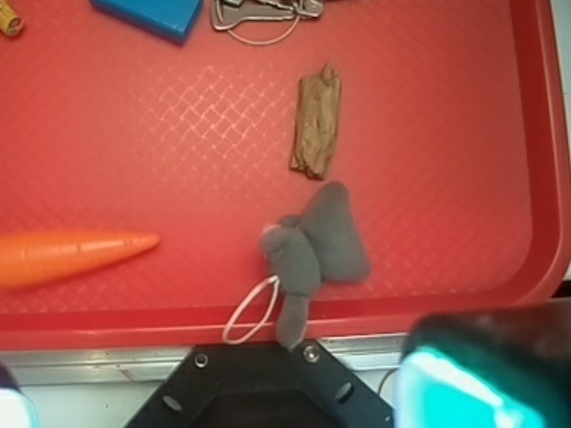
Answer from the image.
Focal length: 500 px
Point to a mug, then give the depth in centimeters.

I don't see a mug.

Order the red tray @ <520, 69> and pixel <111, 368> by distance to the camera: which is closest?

Pixel <111, 368>

